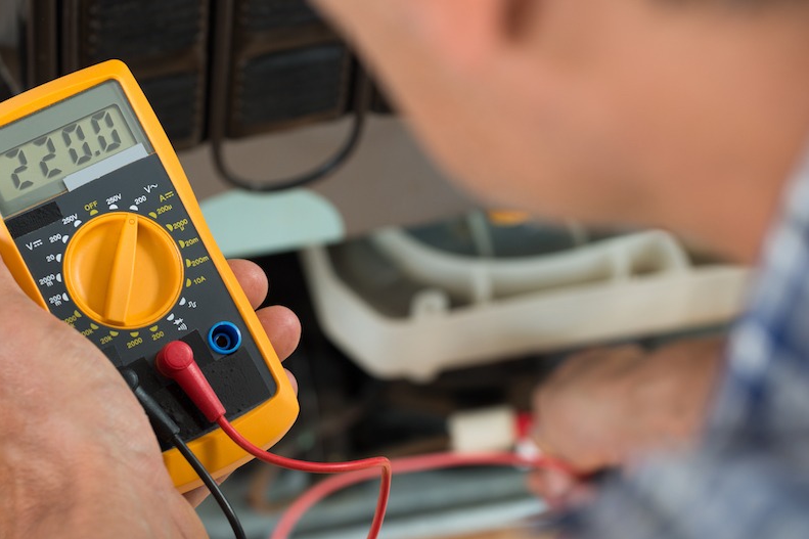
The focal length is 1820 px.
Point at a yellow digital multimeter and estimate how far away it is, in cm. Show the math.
Pixel: (120, 249)
Endpoints: (6, 101), (267, 445)
Size in pixels = √((267 - 6)² + (445 - 101)²) = 432 px
Actual size ≈ 14.4 cm
Depth = focal length · actual size / size in pixels = 1820 · 14.4 / 432 = 60.7 cm
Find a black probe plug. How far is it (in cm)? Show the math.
Pixel: (151, 407)
Endpoints: (123, 367), (173, 440)
Size in pixels = √((173 - 123)² + (440 - 367)²) = 88 px
Actual size ≈ 2.9 cm
Depth = focal length · actual size / size in pixels = 1820 · 2.9 / 88 = 60.0 cm
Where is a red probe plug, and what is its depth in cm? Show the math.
Pixel: (189, 377)
Endpoints: (165, 347), (220, 416)
Size in pixels = √((220 - 165)² + (416 - 347)²) = 88 px
Actual size ≈ 2.9 cm
Depth = focal length · actual size / size in pixels = 1820 · 2.9 / 88 = 60.0 cm
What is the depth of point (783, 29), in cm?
41.4
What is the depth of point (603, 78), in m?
0.44
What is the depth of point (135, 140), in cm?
61.5
